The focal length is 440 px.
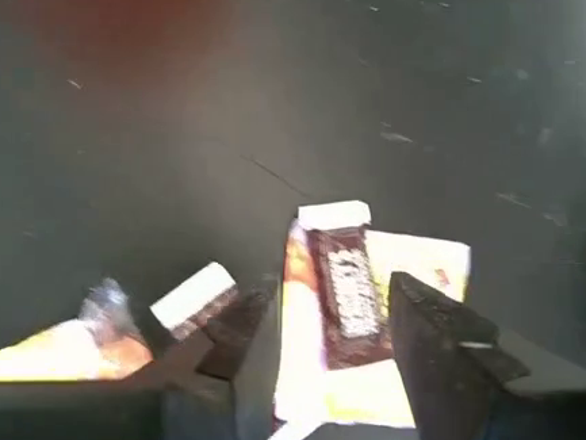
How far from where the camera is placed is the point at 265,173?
0.19 meters

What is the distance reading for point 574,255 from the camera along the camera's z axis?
215mm

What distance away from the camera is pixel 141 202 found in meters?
0.18

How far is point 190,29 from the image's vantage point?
19.2cm

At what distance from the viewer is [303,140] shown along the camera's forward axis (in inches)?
7.72

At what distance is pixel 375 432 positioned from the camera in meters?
0.19

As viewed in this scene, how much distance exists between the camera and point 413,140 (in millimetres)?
206

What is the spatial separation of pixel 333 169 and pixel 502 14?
0.402ft

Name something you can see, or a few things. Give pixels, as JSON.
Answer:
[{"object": "brown candy bar", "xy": [349, 295]}]

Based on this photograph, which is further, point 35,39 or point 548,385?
point 35,39

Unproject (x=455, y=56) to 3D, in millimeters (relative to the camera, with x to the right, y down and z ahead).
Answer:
(79, -80, 215)

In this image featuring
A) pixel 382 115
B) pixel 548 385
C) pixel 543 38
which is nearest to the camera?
pixel 548 385

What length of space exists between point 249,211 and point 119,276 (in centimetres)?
5.9

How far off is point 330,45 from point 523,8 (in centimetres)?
10.6

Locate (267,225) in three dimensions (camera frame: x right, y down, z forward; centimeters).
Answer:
(-1.1, 0.2, 18.9)

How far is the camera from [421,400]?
0.09 meters

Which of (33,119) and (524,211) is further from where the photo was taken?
(524,211)

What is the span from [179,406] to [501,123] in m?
0.22
